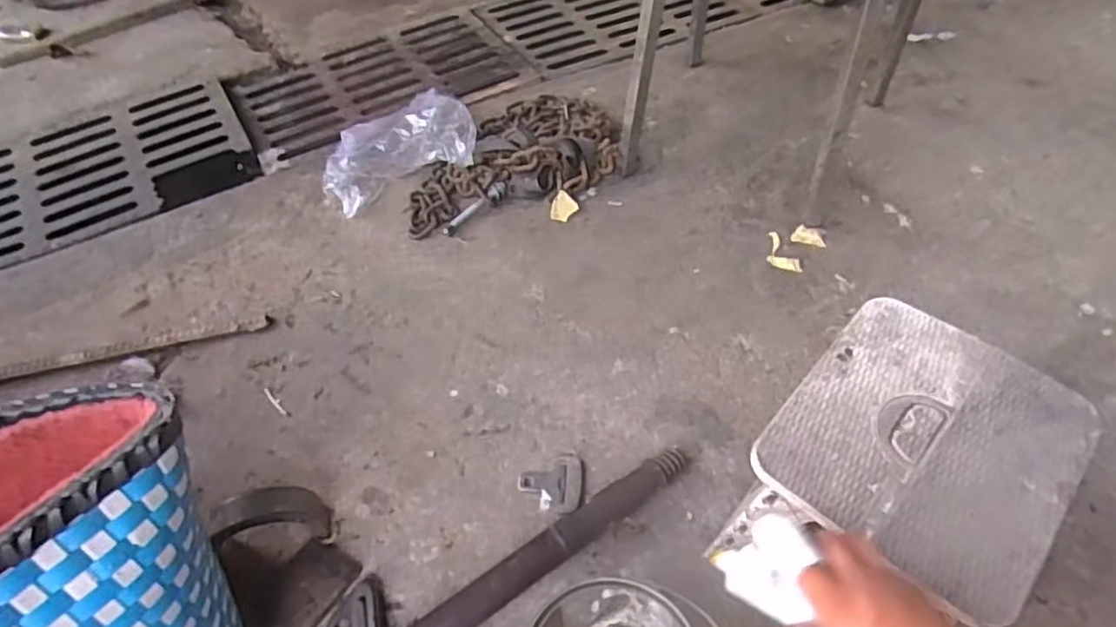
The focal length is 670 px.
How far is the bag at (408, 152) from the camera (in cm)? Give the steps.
Opposite edges: (322, 185), (472, 117)
Actual size ≈ 30.7 cm
Size in the image = √((472 - 322)² + (185 - 117)²) = 165 px
Distance = focal length · actual size / size in the image = 670 · 30.7 / 165 = 124.7 cm
